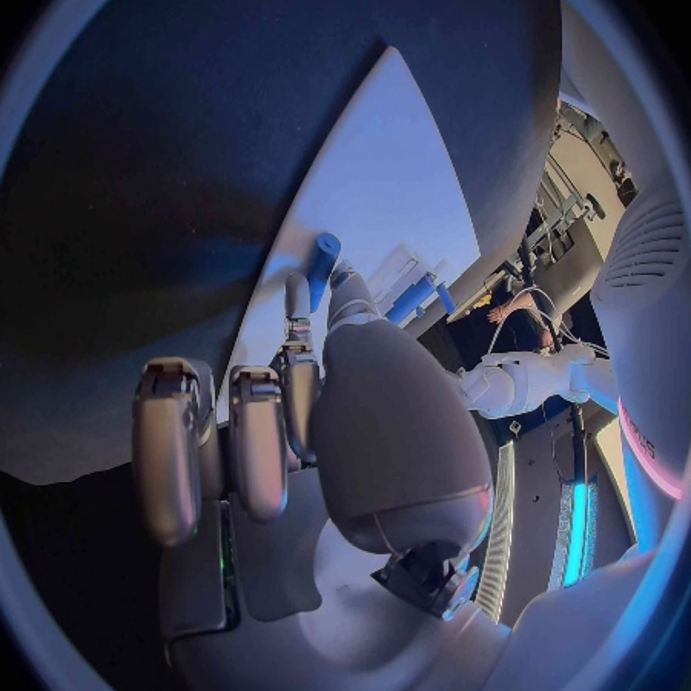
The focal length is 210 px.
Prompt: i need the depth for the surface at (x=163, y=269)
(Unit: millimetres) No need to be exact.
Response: About 72 mm

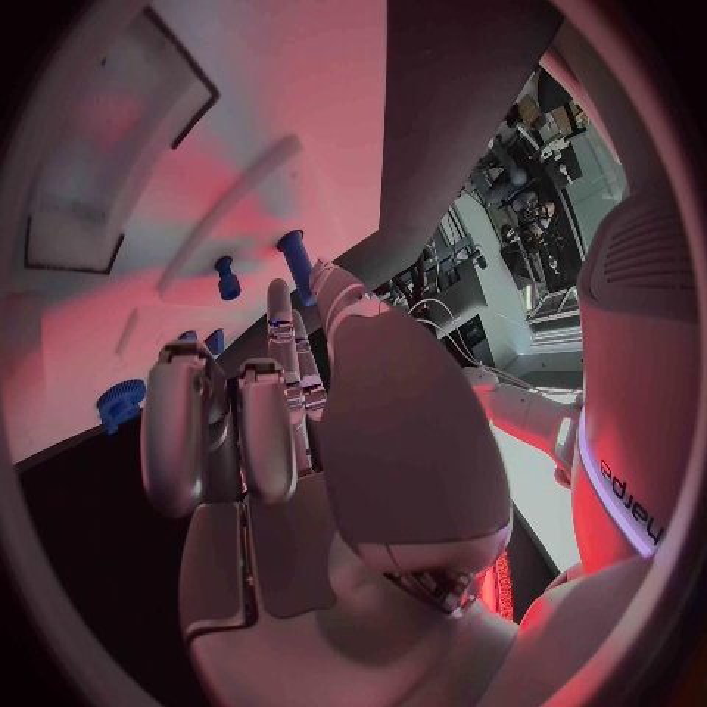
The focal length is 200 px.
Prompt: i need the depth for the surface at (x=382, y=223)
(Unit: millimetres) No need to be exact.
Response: About 218 mm

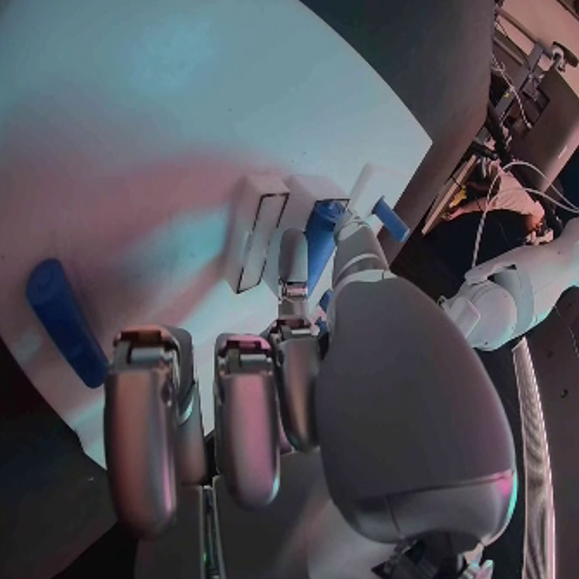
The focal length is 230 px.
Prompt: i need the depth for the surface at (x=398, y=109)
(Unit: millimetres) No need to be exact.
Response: About 151 mm

